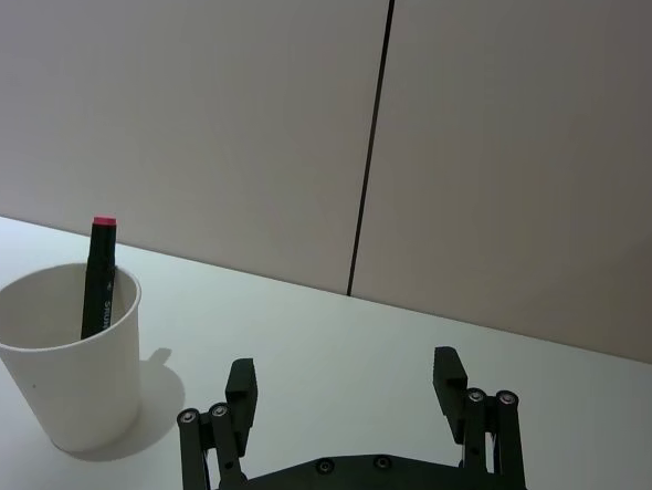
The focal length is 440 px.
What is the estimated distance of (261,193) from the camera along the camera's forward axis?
467mm

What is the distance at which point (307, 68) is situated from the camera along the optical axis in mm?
390

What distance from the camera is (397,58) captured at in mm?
366

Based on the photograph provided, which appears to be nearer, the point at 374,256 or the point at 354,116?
the point at 354,116

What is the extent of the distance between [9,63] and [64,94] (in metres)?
0.065

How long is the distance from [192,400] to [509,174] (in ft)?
1.112

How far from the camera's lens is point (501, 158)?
0.383 meters

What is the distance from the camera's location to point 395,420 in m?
0.374

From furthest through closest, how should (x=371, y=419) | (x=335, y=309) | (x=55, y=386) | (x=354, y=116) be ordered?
(x=335, y=309), (x=354, y=116), (x=371, y=419), (x=55, y=386)

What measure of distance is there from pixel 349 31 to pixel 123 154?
0.941ft

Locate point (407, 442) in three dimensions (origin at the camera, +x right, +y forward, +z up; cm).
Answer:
(6.7, 35.7, -16.3)

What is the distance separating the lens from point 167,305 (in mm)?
465

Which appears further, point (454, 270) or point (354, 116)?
point (454, 270)

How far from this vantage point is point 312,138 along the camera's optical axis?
42.3cm

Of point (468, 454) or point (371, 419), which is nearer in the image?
point (468, 454)

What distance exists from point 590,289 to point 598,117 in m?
0.171

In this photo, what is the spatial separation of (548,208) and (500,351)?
158mm

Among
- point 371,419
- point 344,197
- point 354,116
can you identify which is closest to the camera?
point 371,419

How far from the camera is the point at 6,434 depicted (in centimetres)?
32.8

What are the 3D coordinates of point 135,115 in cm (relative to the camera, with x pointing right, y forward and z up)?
(-20.1, 45.9, 13.7)

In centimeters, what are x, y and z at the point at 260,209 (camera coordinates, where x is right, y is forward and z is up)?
(-7.2, 47.8, 3.9)

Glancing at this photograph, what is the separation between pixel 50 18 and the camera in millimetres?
426

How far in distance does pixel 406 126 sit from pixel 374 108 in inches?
1.31
